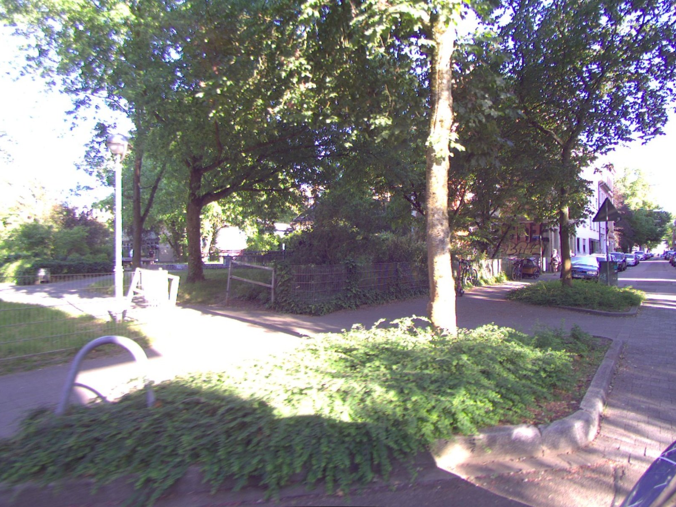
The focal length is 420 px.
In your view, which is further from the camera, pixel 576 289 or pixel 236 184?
pixel 236 184

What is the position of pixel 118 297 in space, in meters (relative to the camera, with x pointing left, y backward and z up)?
(4.16, -7.91, -0.81)

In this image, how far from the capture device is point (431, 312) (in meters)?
10.4

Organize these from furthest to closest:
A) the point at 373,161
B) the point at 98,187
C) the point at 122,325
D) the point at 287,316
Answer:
the point at 98,187 > the point at 373,161 > the point at 287,316 > the point at 122,325

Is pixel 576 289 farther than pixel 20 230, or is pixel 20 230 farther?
pixel 20 230

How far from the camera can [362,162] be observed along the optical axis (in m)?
17.8

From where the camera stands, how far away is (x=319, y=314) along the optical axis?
10.0 metres

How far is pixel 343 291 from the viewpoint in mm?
10957

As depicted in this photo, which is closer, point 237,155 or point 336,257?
point 336,257

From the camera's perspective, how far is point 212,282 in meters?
15.0

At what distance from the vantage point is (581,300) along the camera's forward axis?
10647 mm

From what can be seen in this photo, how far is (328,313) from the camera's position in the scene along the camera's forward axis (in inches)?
400

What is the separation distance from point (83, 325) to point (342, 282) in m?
6.11

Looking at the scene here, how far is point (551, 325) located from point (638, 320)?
183cm

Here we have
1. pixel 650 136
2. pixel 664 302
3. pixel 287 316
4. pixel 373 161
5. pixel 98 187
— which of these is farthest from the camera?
pixel 98 187

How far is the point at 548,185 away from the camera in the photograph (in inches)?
488

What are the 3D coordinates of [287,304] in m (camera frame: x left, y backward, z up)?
(1.24, -10.37, -1.22)

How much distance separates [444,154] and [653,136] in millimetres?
12031

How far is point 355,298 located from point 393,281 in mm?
2176

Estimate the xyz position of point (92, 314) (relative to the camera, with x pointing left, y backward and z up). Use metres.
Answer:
(5.32, -9.06, -1.28)

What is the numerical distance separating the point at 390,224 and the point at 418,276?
9.77 ft

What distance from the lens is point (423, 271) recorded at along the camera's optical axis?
14.7 meters

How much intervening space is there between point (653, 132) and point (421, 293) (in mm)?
8663
